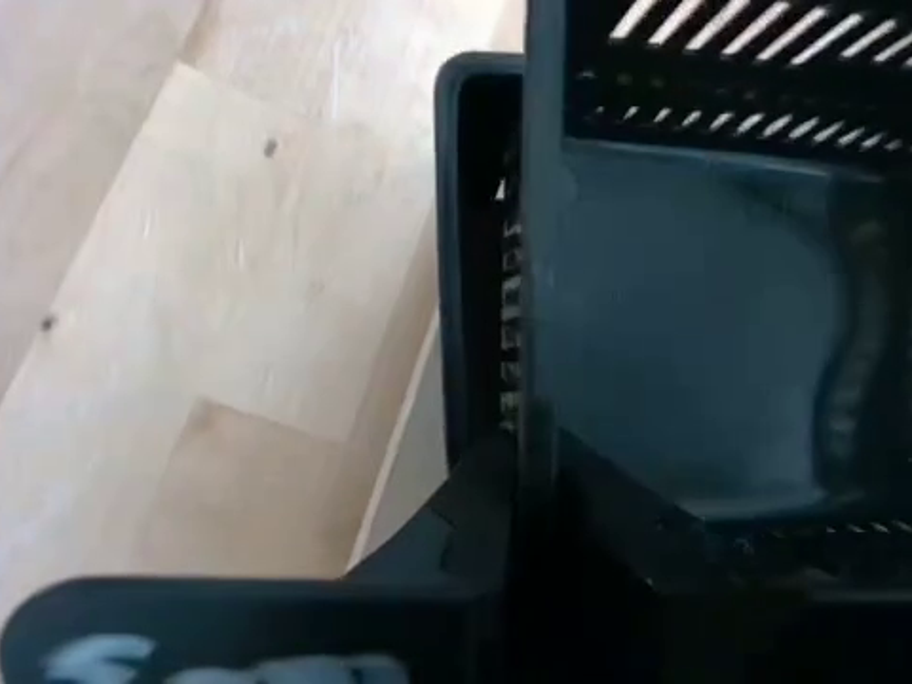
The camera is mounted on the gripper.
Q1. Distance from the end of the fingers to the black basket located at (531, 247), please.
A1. The gap is 4.1 cm.

